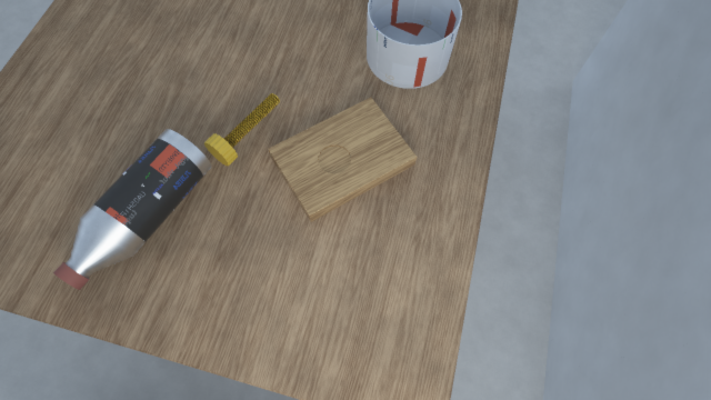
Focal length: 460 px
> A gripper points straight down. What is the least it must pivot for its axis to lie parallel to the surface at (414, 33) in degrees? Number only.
90
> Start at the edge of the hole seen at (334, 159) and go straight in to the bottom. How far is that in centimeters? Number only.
0.3
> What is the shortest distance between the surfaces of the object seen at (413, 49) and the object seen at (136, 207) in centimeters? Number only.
24.5
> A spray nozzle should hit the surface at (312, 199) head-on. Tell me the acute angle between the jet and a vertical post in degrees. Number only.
0
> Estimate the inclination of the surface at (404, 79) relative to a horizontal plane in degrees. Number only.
89
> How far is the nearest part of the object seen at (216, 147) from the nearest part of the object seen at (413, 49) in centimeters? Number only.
13.3
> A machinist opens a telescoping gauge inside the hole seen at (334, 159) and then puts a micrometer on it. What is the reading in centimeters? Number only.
3.9
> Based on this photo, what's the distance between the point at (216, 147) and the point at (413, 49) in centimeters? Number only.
25.7
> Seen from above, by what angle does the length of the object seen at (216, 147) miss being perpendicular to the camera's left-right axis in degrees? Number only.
37
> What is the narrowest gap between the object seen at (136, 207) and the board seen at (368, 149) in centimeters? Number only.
6.7
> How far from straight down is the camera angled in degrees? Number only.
25
